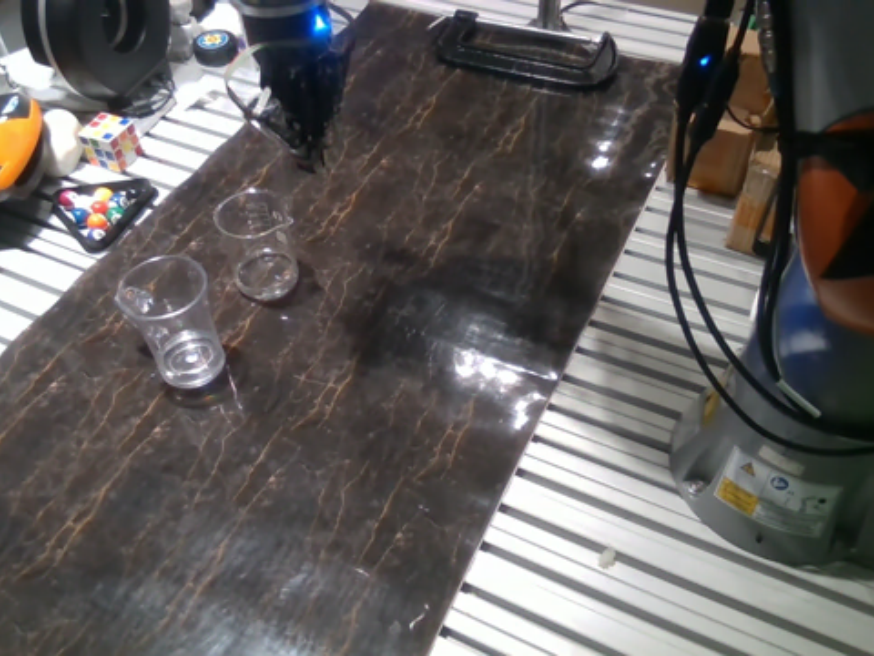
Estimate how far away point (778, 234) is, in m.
0.55
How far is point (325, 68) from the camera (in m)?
0.77
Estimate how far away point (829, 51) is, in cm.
46.7
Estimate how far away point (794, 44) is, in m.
0.49
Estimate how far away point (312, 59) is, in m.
0.73
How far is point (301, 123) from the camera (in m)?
0.78
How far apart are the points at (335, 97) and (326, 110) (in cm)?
1.5
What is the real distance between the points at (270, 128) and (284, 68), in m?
0.05
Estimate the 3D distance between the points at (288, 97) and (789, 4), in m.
0.43
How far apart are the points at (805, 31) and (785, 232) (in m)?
0.12
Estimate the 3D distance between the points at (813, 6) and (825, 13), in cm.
0.9
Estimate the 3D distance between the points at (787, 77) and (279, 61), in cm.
41.5
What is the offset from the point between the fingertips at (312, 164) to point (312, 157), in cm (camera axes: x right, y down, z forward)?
0.3, -0.3, -2.2
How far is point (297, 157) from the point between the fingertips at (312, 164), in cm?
2.7
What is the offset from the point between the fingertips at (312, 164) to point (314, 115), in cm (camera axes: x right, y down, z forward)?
0.5, -4.2, -2.9
